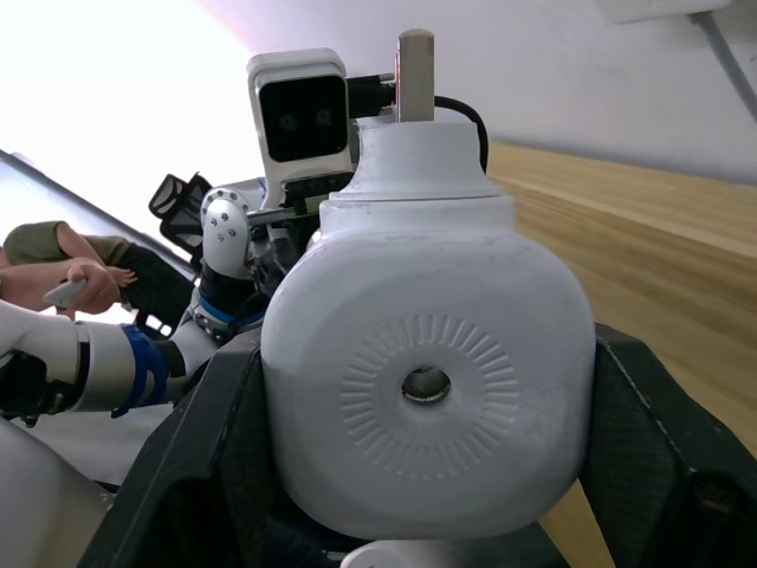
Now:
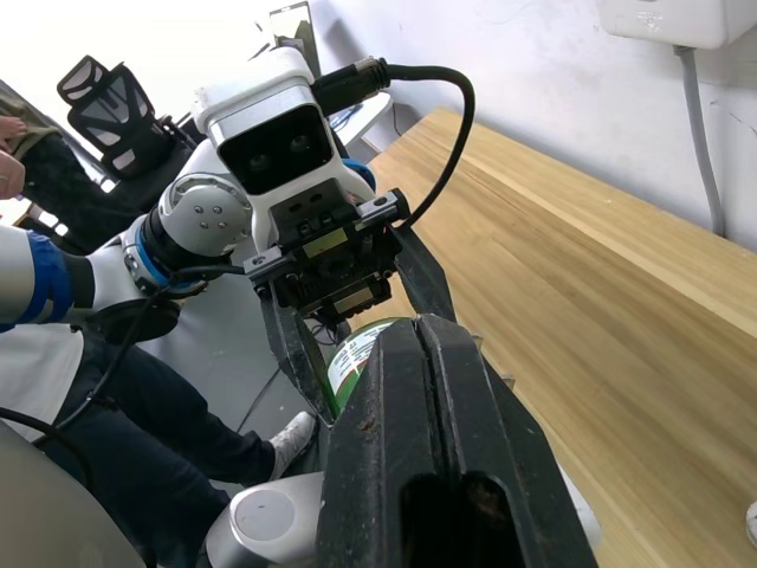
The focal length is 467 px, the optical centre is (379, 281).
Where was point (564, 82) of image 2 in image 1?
[592, 83]
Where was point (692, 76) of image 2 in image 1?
[718, 39]
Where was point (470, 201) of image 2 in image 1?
[525, 221]
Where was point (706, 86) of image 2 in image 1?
[738, 45]
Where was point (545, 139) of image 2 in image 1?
[591, 143]
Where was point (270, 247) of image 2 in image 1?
moved
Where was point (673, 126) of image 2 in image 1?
[717, 94]
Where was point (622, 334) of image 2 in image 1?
[718, 323]
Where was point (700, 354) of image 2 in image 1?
out of view
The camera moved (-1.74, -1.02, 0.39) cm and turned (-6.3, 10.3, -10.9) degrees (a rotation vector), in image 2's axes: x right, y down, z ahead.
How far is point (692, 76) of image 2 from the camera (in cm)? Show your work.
Same point in image 1: (718, 39)
Lens distortion: small
Corrected for the turn = (718, 39) rotated by (6.3, -10.3, 10.9) degrees = (658, 61)
Shift in x = 658 - 692 = -34 px
Pixels from centre = 658 - 379 = 279 px
Depth = (focal length * move right - pixels from centre * move ahead) / shift = (467 * (-1.74) - 279 * 0.39) / (-34) = (-812.58 - 108.81) / (-34) = -921.39 / (-34) = 27.1 cm
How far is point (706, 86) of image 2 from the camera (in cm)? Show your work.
Same point in image 1: (738, 45)
Lens distortion: small
Corrected for the turn = (738, 45) rotated by (6.3, -10.3, 10.9) degrees = (672, 72)
Shift in x = 672 - 706 = -34 px
Pixels from centre = 672 - 379 = 293 px
Depth = (focal length * move right - pixels from centre * move ahead) / shift = (467 * (-1.74) - 293 * 0.39) / (-34) = (-812.58 - 114.27) / (-34) = -926.85 / (-34) = 27.3 cm
